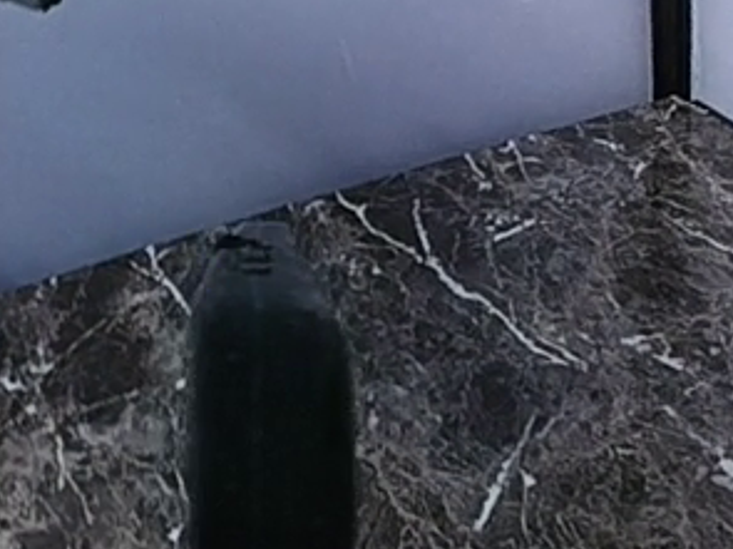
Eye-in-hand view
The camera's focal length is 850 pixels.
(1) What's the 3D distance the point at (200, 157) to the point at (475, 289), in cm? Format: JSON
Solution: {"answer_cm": 27.9}
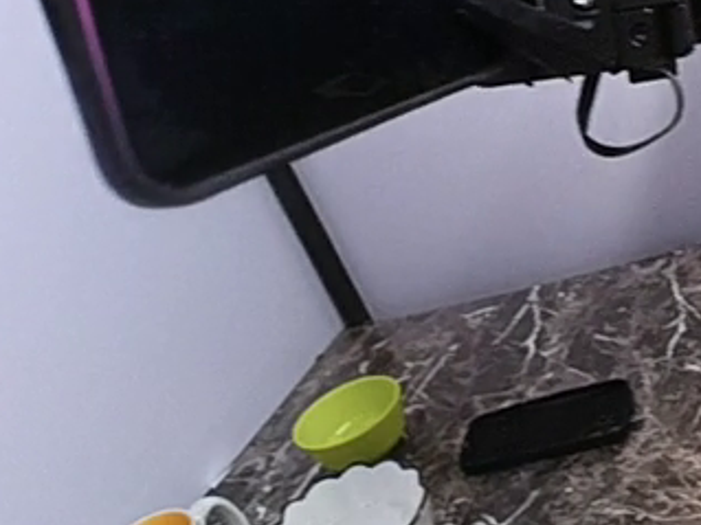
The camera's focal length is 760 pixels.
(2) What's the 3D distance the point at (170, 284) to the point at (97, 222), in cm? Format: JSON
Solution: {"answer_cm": 11.8}
